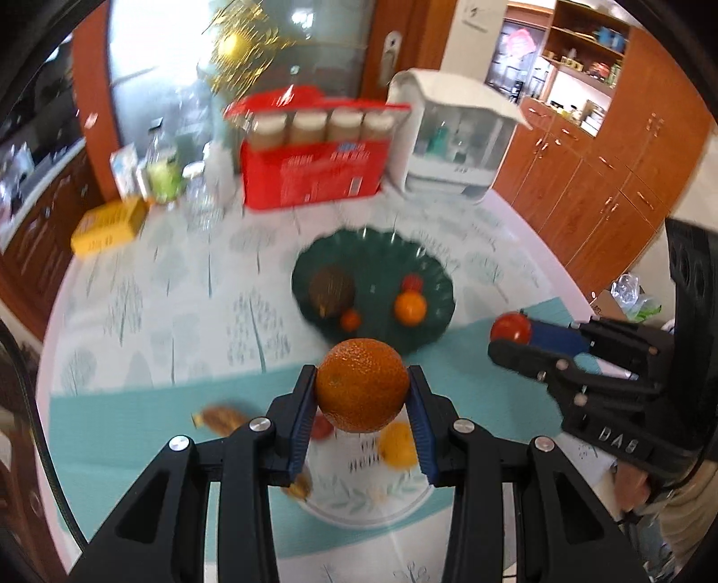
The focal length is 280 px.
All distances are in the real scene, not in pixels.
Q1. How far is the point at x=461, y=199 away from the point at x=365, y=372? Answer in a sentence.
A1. The segment joining the point at x=461, y=199 and the point at x=365, y=372 has a length of 65.4cm.

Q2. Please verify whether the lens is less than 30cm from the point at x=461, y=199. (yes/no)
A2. no

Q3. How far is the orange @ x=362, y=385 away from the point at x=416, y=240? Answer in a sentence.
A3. From the orange @ x=362, y=385 to the point at x=416, y=240 it is 45.0cm.

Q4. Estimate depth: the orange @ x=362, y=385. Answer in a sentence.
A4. The range from the camera to the orange @ x=362, y=385 is 9.9cm.

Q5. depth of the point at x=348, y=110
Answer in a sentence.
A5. Relative to the camera, the point at x=348, y=110 sits at a depth of 39.5cm.

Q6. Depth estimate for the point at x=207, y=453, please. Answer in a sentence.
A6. The camera is separated from the point at x=207, y=453 by 6.9cm.

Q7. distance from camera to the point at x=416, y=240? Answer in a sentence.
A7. From the viewpoint of this photo, the point at x=416, y=240 is 50.8cm away.

